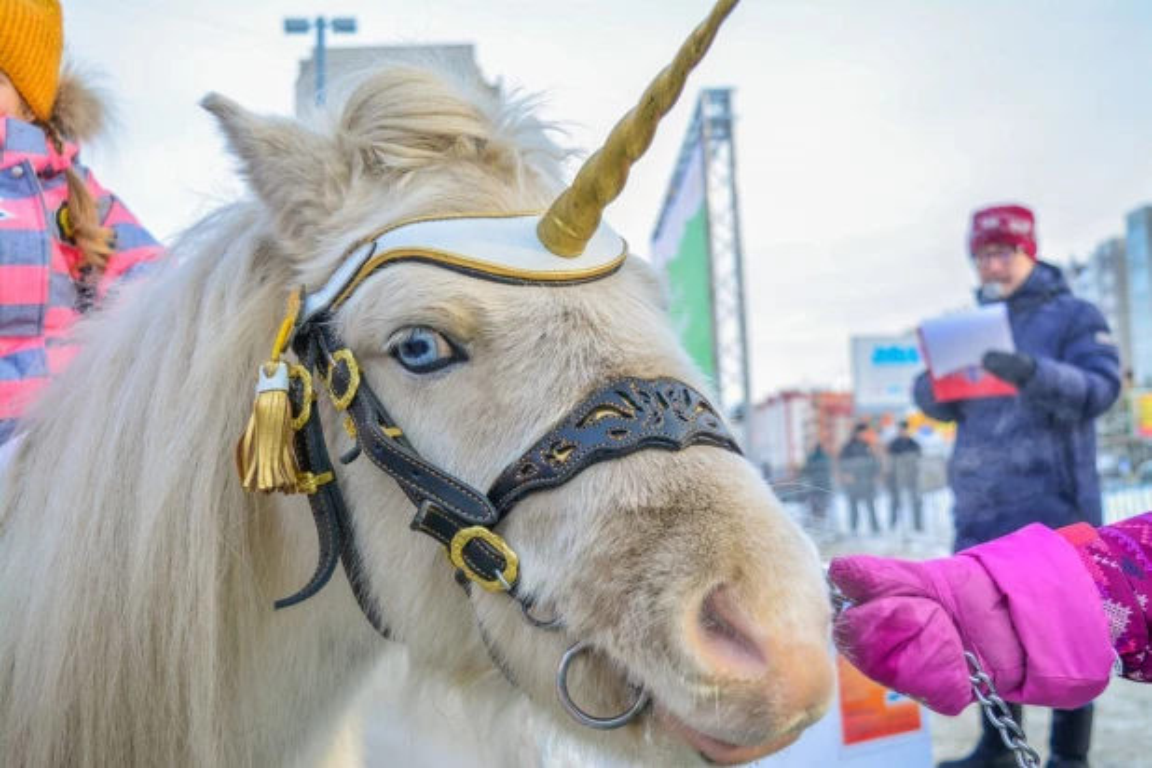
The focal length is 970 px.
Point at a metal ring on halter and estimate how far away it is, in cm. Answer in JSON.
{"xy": [582, 713], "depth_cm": 52.2}
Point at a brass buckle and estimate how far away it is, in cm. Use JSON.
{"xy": [496, 545], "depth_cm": 54.1}
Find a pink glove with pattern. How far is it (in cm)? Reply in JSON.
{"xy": [983, 619], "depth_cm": 64.0}
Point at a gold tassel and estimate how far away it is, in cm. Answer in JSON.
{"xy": [271, 422], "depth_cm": 59.3}
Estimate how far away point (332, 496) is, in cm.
62.0
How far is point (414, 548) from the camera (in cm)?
59.3
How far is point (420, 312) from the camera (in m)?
0.577
